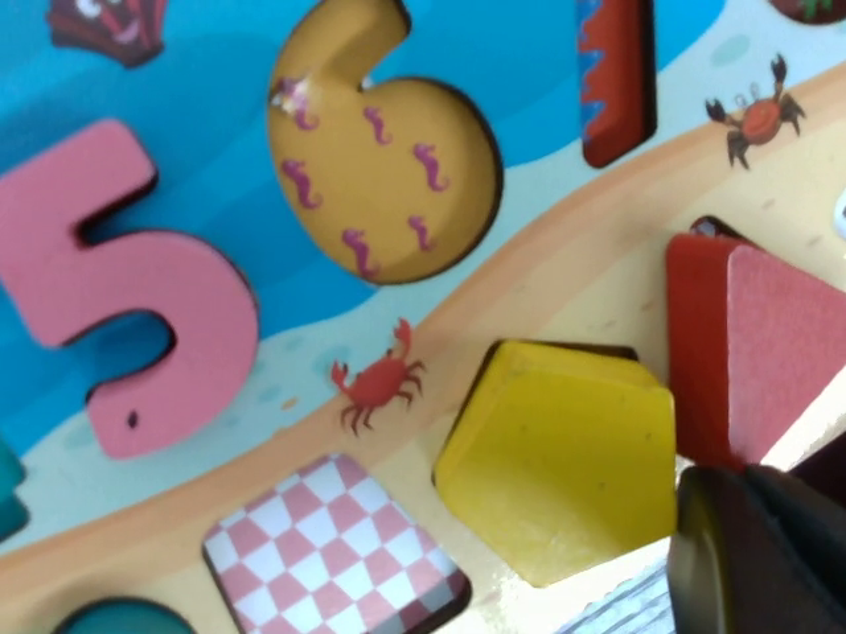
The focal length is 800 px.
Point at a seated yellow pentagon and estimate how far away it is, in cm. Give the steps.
Position in the image: (562, 456)
Opposite edges: (435, 463), (674, 463)
Size in the image = 674 - 435 = 239 px
Real size ≈ 3.3 cm
Depth = focal length * real size / size in the image = 800 * 3.3 / 239 = 11.0 cm
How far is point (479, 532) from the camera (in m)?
0.12
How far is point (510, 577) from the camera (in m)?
0.13
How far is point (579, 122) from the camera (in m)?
0.12
